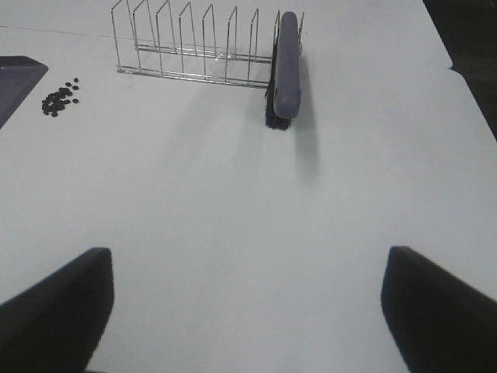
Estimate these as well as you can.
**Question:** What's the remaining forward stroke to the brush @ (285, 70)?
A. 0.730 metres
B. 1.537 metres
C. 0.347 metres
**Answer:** C. 0.347 metres

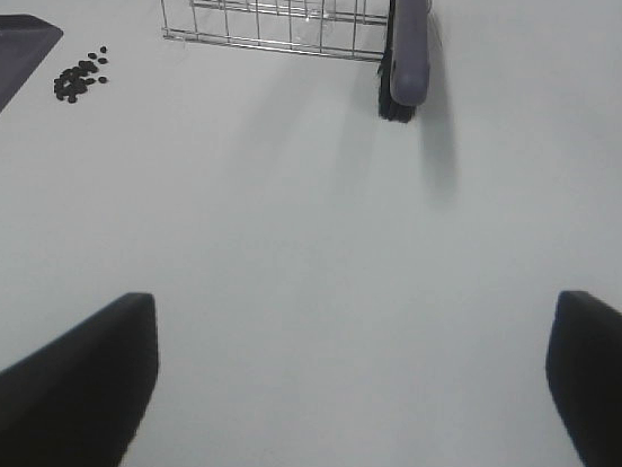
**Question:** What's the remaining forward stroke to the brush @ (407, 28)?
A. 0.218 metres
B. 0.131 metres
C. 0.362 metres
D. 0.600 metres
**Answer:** C. 0.362 metres

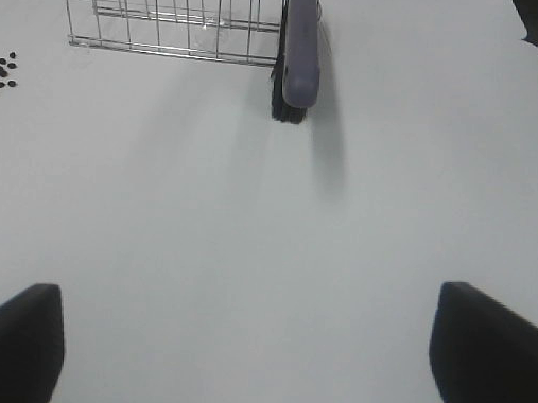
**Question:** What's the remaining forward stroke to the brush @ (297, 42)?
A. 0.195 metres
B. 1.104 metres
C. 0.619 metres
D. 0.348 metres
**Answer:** D. 0.348 metres

